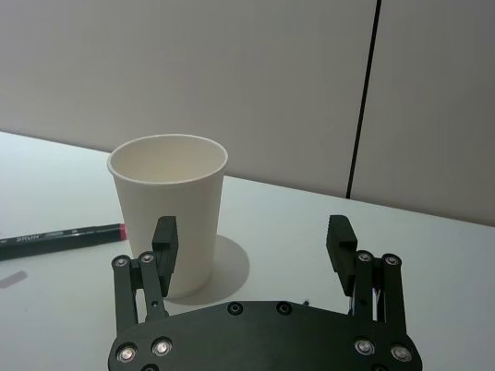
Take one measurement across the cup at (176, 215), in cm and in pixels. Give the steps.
Actual size ≈ 7.3 cm
Opposite edges: (121, 207), (217, 221)
Apparent size = √((217 - 121)² + (221 - 207)²) = 97 px
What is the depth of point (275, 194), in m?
0.448
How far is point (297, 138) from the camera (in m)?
0.434
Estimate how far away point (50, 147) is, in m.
0.563
